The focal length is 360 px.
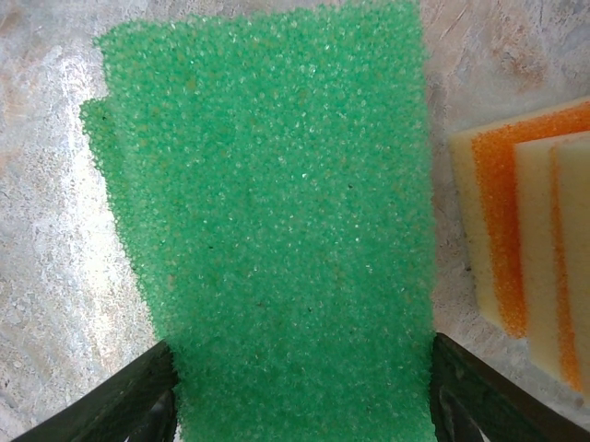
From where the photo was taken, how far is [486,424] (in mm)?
65

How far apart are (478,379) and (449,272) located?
0.069 metres

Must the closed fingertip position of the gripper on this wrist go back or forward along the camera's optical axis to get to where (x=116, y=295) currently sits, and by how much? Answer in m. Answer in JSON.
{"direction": "forward", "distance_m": 0.028}

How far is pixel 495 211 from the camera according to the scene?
109 mm

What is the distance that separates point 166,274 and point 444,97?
0.104m

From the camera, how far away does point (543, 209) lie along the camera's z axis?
0.094 meters

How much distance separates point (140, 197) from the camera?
0.076m

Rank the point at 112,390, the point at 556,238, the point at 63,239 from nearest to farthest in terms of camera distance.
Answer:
the point at 112,390 → the point at 556,238 → the point at 63,239

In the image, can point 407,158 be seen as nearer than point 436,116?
Yes

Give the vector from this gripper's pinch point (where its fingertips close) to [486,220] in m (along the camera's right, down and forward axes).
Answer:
(0.057, -0.035, 0.018)

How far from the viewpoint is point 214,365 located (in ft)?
0.266

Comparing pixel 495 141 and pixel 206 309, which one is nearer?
pixel 206 309

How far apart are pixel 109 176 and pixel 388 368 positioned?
10.1cm

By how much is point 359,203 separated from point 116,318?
0.314 feet

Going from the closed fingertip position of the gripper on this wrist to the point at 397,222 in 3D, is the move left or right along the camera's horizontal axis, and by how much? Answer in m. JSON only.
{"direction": "right", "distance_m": 0.020}

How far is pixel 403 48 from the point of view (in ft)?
0.248

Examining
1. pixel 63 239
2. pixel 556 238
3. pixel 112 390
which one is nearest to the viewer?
pixel 112 390

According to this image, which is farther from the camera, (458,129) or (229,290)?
(458,129)

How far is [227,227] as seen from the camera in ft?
0.253

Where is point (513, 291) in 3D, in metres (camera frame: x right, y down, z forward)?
(0.068, 0.022, 0.112)

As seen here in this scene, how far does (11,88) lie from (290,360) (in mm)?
115

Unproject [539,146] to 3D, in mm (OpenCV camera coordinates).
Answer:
(63, -20, 94)

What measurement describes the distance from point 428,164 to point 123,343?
123 mm

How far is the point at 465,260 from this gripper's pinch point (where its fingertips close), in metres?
0.073

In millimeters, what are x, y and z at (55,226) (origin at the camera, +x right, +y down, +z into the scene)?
(-79, 1, 117)

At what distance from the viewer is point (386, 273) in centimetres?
8.2

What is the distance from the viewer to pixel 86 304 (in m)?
0.122
